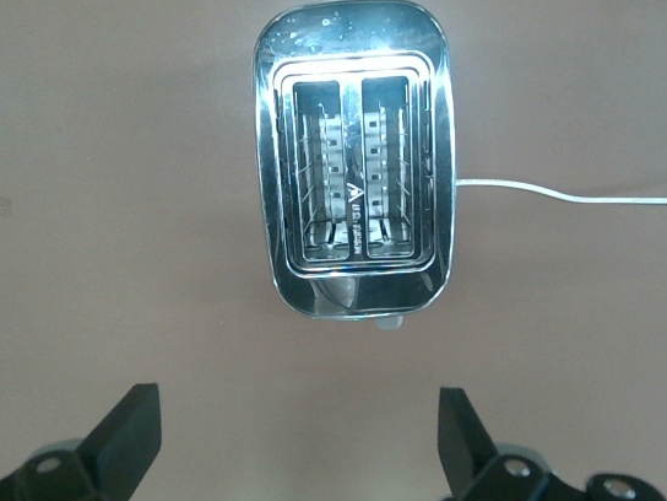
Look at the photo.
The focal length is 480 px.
[request] How distant is the toaster at (354,211) from the gripper fingertips? No need to be exact. Answer in a sentence.
[reply] The separation between the fingertips and the toaster at (354,211) measures 227 millimetres.
